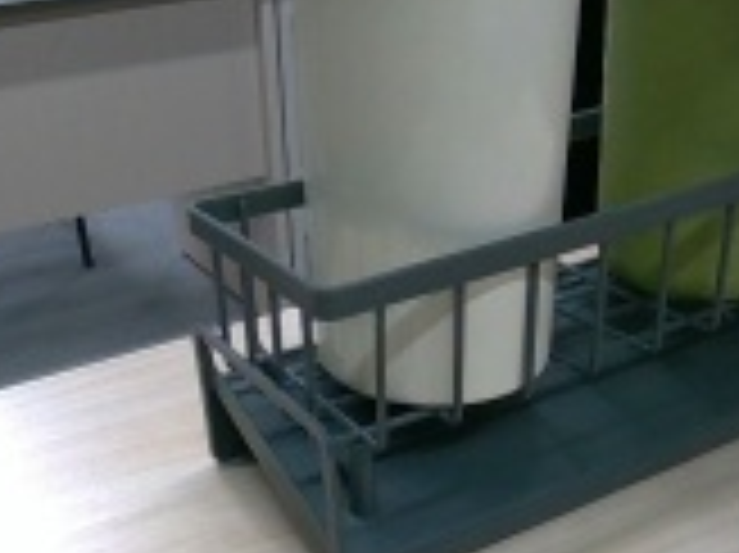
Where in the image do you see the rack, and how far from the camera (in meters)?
(546, 469), 0.328 meters

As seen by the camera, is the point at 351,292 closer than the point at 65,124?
Yes

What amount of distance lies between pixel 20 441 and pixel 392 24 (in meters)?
0.231

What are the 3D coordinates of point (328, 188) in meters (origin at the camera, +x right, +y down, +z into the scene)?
(-0.013, -0.026, 0.289)

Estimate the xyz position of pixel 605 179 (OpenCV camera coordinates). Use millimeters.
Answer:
(83, -35, 370)

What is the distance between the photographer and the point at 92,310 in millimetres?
2006

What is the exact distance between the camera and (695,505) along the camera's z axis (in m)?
0.336

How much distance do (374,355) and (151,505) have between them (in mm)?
118

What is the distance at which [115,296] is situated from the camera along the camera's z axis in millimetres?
2069

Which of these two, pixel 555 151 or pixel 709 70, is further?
pixel 709 70

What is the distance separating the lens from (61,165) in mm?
1524

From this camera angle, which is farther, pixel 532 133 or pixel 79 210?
pixel 79 210

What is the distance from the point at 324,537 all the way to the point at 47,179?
4.410 ft

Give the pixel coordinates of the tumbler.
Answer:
(437, 61)

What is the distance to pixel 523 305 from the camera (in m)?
0.297

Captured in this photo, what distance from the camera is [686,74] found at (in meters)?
0.335

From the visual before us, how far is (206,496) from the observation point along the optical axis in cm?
34.3

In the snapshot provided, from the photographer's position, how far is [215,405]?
0.350 meters
